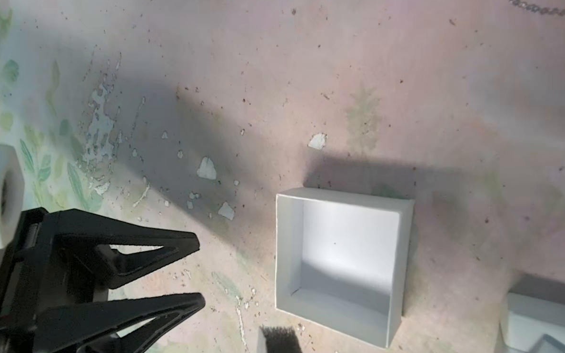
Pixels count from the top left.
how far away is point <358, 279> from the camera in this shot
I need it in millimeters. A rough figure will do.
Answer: It's roughly 203 millimetres from the lens.
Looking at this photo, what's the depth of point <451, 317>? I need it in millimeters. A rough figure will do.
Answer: Its depth is about 177 millimetres.
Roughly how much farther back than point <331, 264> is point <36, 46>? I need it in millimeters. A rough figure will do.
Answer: Close to 158 millimetres.
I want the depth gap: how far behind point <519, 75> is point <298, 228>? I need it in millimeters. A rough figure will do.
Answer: Point <298, 228> is 65 millimetres farther back.
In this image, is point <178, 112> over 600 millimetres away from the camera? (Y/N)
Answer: N
